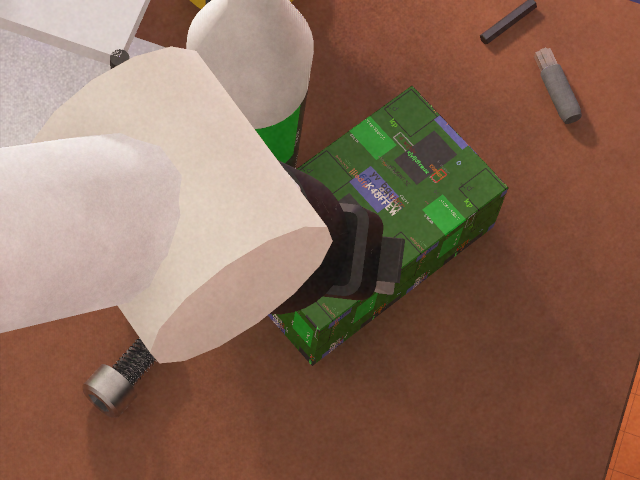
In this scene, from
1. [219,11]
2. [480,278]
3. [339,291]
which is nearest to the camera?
[339,291]

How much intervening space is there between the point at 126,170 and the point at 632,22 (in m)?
0.725

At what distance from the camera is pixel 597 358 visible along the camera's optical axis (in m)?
1.280

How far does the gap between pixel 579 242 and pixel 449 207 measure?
118mm

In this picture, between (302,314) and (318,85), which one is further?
(318,85)

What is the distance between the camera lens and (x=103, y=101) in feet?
2.536

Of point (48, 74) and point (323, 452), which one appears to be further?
point (48, 74)

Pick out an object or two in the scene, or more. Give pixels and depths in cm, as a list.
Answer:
- plug [558,86]: 134.7 cm

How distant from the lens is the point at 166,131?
76.9cm

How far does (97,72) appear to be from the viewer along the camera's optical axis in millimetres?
1325

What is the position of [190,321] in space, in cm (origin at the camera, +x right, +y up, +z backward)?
(-5.2, -3.3, -77.6)

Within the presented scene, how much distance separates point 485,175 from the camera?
1.258 m

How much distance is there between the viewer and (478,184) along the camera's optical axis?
125.5 centimetres

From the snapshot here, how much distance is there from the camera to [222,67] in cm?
111.6

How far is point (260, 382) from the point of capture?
1254 millimetres

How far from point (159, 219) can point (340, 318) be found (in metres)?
0.478

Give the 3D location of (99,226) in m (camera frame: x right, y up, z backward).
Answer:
(-0.083, 0.005, -0.723)

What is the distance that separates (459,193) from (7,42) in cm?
33.5
